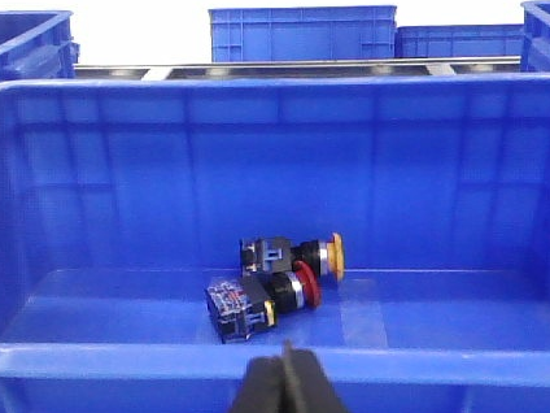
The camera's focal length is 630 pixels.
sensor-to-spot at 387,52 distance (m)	1.301
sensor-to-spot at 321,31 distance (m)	1.299
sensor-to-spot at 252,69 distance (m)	1.034
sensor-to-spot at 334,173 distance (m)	0.470
